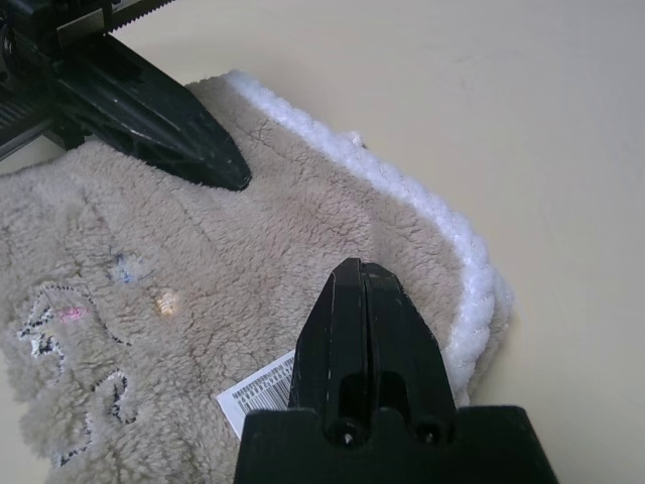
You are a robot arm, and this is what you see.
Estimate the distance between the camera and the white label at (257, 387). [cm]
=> Estimated at 13.0 cm.
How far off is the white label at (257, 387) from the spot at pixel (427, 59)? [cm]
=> ~23.3 cm
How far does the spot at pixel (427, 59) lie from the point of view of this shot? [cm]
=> The camera is 26.0 cm from the spot at pixel (427, 59).
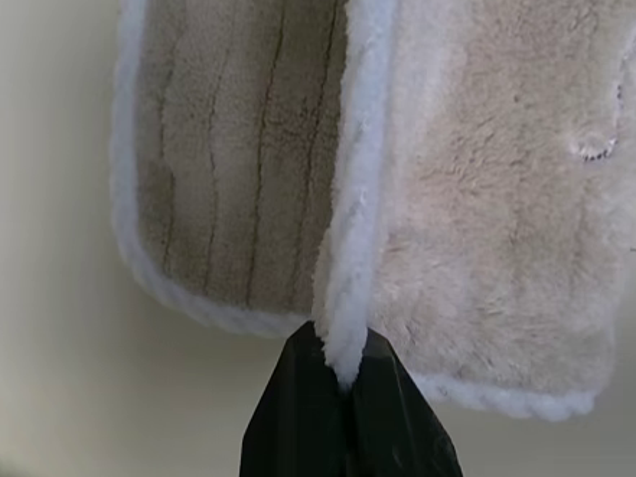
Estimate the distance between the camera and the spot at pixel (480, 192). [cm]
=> Estimated at 14.3 cm.
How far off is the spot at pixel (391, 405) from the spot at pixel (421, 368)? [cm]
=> ~6.6 cm
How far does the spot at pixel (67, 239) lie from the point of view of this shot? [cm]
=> The camera is 17.2 cm from the spot at pixel (67, 239).
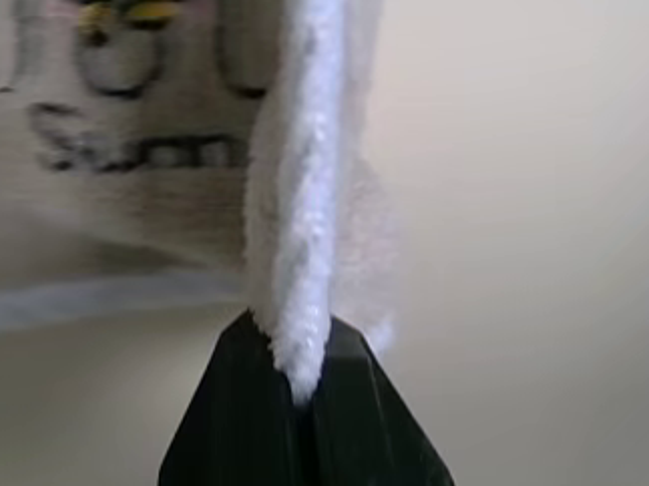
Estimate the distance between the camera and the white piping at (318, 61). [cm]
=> Estimated at 10.1 cm.
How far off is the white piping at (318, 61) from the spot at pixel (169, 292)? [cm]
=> ~8.8 cm
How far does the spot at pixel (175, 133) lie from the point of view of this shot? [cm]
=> The camera is 16.5 cm from the spot at pixel (175, 133).
